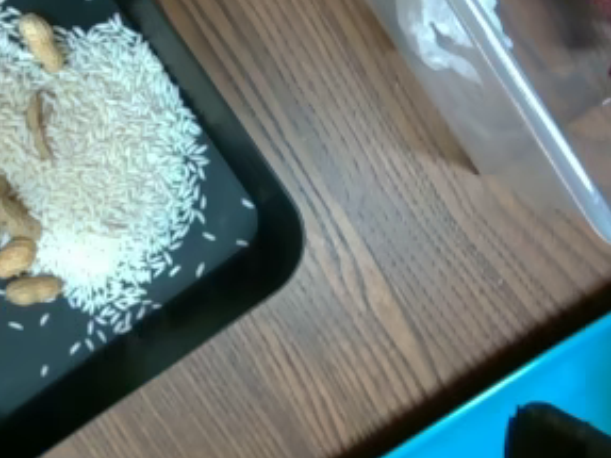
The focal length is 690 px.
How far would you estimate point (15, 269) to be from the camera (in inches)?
10.96

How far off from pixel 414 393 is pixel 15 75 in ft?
0.755

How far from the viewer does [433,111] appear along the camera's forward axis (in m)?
0.318

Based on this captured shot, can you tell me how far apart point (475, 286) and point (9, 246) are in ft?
0.691

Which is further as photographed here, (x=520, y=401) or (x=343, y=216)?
(x=520, y=401)

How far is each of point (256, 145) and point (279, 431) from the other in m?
0.133

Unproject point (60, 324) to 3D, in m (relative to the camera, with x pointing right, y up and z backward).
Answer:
(-0.107, -0.042, -0.292)

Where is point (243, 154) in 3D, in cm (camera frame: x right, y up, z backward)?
(-2.6, 3.1, -28.8)

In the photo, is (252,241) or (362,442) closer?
(252,241)

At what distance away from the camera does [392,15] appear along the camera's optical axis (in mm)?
296

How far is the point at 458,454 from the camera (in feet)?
1.149

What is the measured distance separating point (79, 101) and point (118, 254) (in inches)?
2.65

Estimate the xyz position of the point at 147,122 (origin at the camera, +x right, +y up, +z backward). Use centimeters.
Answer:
(-6.6, 4.5, -28.2)

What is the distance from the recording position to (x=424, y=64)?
30.4cm

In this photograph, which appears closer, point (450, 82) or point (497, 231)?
point (450, 82)

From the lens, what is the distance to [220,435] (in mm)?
324

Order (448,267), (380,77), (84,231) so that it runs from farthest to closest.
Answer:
(448,267), (380,77), (84,231)

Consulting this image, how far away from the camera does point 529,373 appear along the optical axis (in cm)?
34.5

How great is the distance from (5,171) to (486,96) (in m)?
0.199

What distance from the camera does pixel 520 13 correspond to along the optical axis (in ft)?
1.046

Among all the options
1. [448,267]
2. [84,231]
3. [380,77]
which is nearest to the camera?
[84,231]

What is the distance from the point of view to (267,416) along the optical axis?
32.7 centimetres

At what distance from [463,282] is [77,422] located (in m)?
0.183
